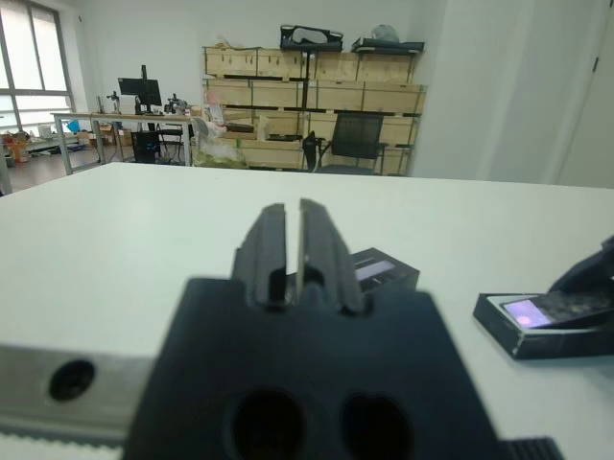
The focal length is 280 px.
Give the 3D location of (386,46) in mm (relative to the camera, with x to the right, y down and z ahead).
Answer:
(876, -1695, 2578)

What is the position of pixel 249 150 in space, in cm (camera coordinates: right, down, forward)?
(-38.8, -77.9, 272.5)

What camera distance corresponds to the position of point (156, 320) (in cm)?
21.1

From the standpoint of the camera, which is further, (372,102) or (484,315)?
(372,102)

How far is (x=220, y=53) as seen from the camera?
9.355 feet

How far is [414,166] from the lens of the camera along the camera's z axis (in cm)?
250.9

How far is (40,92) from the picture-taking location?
151.07 inches

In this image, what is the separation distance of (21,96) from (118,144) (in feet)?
4.694

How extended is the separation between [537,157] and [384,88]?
1.358 metres

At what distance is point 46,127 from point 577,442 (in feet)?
18.044

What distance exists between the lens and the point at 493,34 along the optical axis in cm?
206.7

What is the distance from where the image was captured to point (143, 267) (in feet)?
0.921

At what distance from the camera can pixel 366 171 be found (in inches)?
95.77

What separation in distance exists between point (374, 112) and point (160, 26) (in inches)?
109.32

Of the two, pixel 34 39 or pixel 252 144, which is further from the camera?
pixel 34 39

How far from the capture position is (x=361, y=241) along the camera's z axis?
362 mm

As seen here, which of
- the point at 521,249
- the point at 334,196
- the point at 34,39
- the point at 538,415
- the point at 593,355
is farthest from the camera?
the point at 34,39

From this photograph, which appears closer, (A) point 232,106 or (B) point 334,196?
(B) point 334,196

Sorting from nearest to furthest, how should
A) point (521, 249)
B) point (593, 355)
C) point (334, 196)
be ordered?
point (593, 355), point (521, 249), point (334, 196)

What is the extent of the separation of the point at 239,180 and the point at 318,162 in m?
1.920

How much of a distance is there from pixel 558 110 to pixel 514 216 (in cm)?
243.8

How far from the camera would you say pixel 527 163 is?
7.321 feet

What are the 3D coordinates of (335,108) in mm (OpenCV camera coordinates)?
(428, -1168, 2684)
